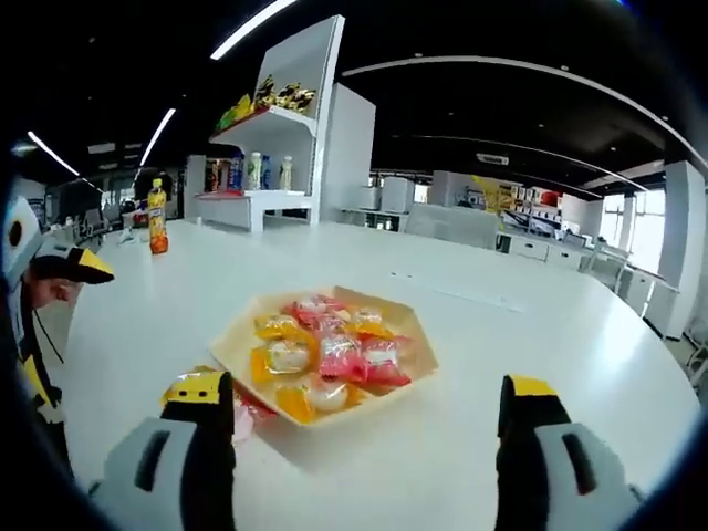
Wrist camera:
<question>Assess if pixel (344, 96) is at a larger distance from the camera than pixel (229, 191). Reply YES or NO.</question>
<answer>YES</answer>
<question>Could you estimate how far pixel (401, 464) is from the camera? Round it.</question>
<answer>approx. 0.1m</answer>
<question>What's the z-distance of pixel (350, 153) from the camera? Round it.</question>
<answer>approx. 2.9m</answer>
